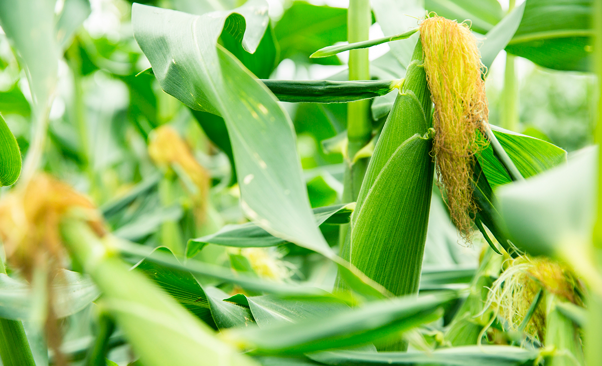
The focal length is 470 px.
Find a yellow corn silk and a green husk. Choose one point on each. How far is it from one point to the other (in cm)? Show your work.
Yellow corn silk: pixel (454, 108), depth ≈ 38.6 cm
Green husk: pixel (397, 192), depth ≈ 37.8 cm
Offset across the image ≈ 8.5 cm
Depth offset = 38.6 - 37.8 = 0.8 cm
Distance = √(offset across the image² + depth offset²) = √(8.5² + 0.8²) = 8.5 cm
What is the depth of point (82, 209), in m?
0.275
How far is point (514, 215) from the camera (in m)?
0.241
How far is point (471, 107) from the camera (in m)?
0.388
